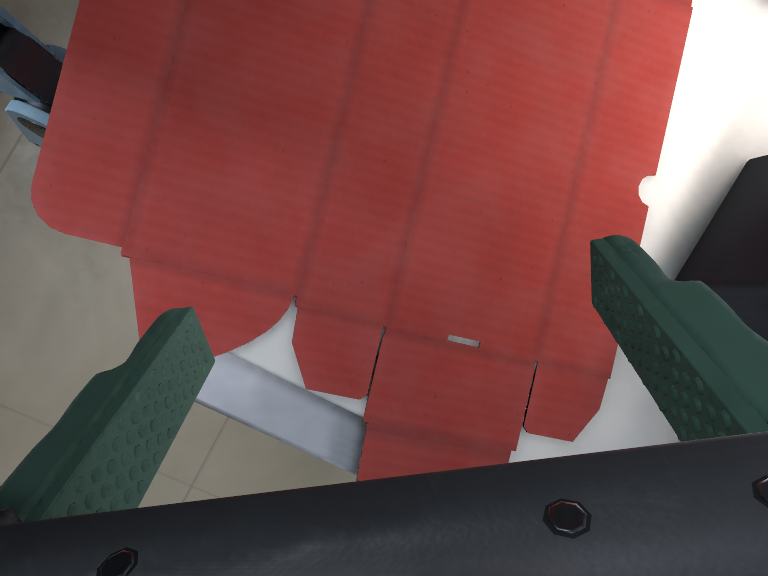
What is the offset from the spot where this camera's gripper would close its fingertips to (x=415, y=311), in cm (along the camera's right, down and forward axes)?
(1.8, 1.0, 18.1)

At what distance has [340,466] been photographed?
0.34 metres

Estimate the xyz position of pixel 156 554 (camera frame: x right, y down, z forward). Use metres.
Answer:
(-0.026, 0.031, 0.062)

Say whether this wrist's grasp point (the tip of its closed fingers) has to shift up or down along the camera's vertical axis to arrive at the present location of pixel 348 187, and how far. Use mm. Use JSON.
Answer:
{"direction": "up", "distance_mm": 65}

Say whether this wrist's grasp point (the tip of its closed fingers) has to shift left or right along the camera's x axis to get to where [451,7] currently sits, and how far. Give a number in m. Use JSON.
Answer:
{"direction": "right", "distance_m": 0.041}

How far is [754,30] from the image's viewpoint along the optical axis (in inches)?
15.11

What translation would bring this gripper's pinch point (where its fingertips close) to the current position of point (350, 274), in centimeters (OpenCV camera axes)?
(-2.2, -1.3, 17.2)

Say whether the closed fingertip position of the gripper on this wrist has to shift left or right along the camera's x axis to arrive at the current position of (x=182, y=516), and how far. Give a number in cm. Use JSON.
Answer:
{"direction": "left", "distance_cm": 2.6}

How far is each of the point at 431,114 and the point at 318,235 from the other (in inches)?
4.08

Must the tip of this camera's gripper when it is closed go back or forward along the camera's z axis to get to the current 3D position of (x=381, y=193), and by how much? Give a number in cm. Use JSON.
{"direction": "forward", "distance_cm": 17.5}

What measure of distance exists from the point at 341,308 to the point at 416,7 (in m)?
0.19

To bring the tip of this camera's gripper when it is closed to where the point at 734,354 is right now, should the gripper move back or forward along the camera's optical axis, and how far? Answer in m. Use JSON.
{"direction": "back", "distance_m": 0.063}

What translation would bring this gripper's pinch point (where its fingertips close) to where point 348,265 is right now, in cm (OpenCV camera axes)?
(-2.3, -1.8, 17.1)

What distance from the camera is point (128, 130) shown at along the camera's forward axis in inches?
11.70

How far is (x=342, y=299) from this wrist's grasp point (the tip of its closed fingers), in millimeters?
173

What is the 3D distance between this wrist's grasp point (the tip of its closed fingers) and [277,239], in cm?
17.8

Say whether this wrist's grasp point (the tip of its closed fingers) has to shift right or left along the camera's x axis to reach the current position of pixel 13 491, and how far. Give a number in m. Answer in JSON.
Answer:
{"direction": "left", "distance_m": 0.068}

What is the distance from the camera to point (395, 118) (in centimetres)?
32.8

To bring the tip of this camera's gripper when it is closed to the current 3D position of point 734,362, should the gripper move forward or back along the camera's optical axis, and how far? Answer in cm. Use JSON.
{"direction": "back", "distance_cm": 6.4}

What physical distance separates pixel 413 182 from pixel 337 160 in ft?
0.16
